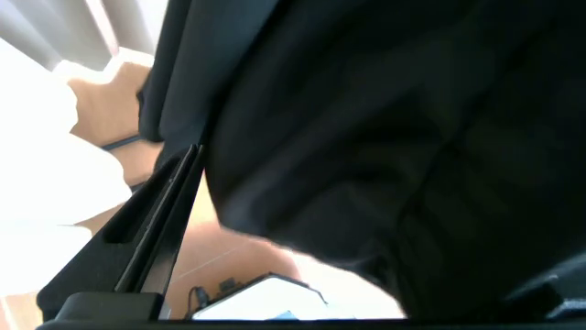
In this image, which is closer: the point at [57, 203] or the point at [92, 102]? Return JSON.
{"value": "point at [57, 203]"}

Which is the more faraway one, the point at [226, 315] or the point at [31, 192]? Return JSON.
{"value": "point at [226, 315]"}

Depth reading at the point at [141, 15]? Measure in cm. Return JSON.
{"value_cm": 87.1}

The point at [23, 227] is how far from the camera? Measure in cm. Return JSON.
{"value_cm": 50.5}

